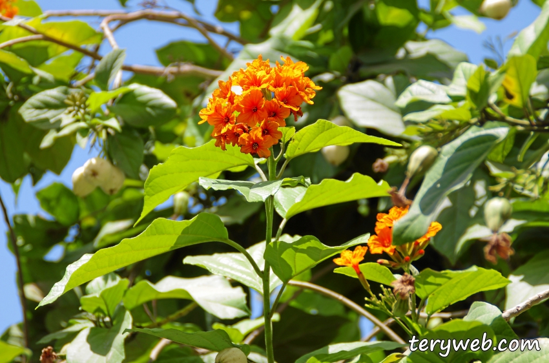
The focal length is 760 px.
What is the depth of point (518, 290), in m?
0.808
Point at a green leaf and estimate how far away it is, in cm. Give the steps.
Position in the image: (140, 249)
Endpoints: (38, 305), (220, 219)
Size in pixels = √((220 − 38)² + (305 − 219)²) = 201 px
Real size ≈ 16.7 cm
Depth = focal length × real size / size in pixels = 760 × 16.7 / 201 = 63.1 cm
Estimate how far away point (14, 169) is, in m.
1.079
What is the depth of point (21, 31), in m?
1.091
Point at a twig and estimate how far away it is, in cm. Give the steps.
Position in the image: (349, 305)
Endpoints: (290, 280), (404, 342)
Size in pixels = √((404 − 290)² + (342 − 280)²) = 130 px
Real size ≈ 13.9 cm
Depth = focal length × real size / size in pixels = 760 × 13.9 / 130 = 81.3 cm
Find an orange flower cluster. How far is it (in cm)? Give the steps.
Position in the image: (258, 104)
Endpoints: (213, 137), (307, 68)
Size in pixels = √((307 − 213)² + (137 − 68)²) = 117 px
Real size ≈ 9.7 cm
Depth = focal length × real size / size in pixels = 760 × 9.7 / 117 = 63.0 cm
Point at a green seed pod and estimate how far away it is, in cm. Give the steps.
Position in the image: (497, 212)
Endpoints: (490, 228), (503, 197)
Size in pixels = √((503 − 490)² + (228 − 197)²) = 34 px
Real size ≈ 3.2 cm
Depth = focal length × real size / size in pixels = 760 × 3.2 / 34 = 71.5 cm
